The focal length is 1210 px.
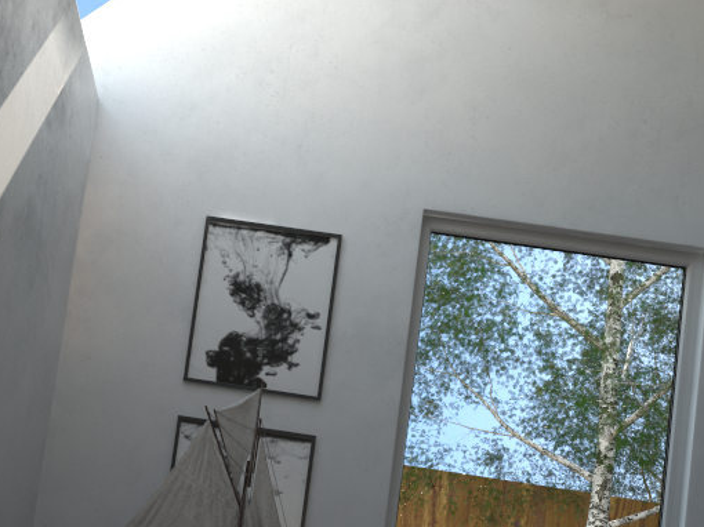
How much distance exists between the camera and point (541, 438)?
14.1 feet

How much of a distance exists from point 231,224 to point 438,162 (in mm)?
753

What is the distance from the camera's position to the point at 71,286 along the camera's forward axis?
4.10 metres

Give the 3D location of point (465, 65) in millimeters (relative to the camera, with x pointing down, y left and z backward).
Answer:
(-683, -391, -4443)

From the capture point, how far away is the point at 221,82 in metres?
4.32

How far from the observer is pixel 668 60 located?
454cm

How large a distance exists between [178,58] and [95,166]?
49 cm

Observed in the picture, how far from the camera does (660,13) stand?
4.57 meters

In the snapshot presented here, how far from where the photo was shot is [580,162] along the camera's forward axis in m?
4.42

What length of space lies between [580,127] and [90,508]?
84.9 inches

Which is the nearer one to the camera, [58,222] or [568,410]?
[58,222]

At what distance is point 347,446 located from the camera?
410cm

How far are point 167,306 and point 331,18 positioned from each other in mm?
1187

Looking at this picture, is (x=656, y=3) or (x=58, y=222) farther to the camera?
(x=656, y=3)

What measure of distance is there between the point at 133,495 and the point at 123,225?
94 centimetres

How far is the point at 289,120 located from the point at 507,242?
34.2 inches

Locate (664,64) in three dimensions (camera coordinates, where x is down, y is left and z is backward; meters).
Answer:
(-0.68, -1.07, -4.53)

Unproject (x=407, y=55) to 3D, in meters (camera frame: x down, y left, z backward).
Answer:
(-0.72, -0.19, -4.43)

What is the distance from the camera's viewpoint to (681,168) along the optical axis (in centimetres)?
445

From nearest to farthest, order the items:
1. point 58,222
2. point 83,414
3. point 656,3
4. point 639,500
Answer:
point 58,222 → point 83,414 → point 639,500 → point 656,3

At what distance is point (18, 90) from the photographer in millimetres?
2781

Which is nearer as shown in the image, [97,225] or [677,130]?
[97,225]

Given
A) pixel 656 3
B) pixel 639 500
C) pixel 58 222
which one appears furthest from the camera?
pixel 656 3
